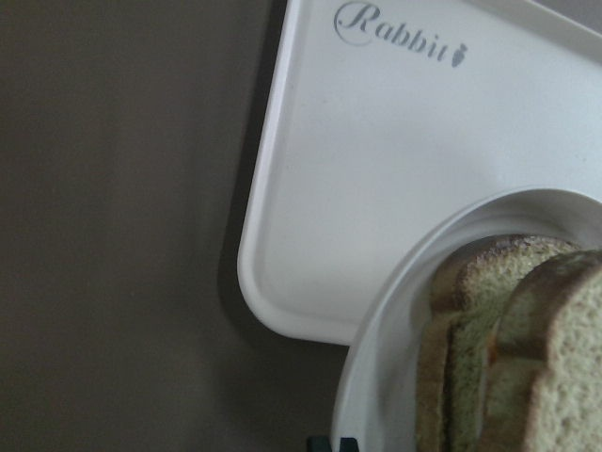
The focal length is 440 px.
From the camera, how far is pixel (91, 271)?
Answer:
19.9 cm
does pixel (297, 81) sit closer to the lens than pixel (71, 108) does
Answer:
No
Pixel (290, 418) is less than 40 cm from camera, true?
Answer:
Yes
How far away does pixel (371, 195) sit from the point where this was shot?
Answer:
24.9 cm
